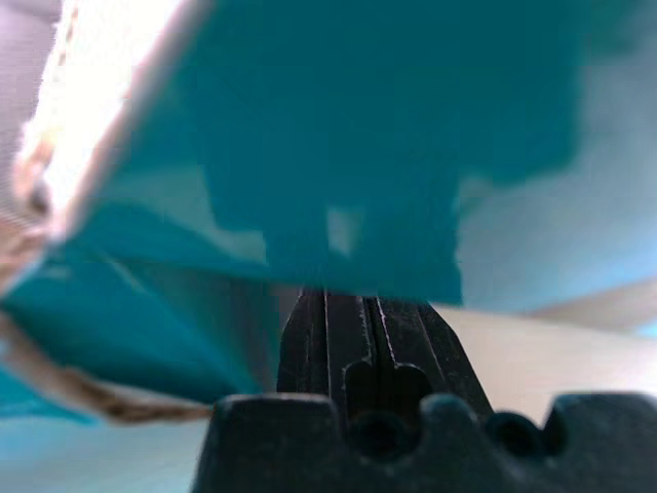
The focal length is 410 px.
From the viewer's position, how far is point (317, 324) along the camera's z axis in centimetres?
7.0

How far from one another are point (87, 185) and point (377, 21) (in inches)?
2.29

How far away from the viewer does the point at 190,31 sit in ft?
0.203

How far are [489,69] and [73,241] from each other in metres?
0.081

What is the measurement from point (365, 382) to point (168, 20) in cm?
6.4

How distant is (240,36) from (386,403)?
2.46 inches

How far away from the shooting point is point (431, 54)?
0.067m

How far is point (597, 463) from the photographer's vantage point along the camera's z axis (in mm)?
46

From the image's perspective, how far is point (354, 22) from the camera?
6.2 cm

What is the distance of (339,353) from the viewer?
6.3 centimetres

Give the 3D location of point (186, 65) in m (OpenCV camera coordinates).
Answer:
(-0.022, -0.029, 0.064)

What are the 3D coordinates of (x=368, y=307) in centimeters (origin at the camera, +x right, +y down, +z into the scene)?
(0.8, 1.1, 7.3)

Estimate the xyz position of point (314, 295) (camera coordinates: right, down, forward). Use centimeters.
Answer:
(-0.2, 0.9, 7.7)

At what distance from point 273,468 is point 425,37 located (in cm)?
6.5

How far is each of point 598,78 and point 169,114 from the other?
7.8 centimetres

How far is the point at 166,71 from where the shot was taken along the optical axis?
65 millimetres

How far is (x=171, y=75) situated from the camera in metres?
0.065

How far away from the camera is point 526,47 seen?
0.069 meters
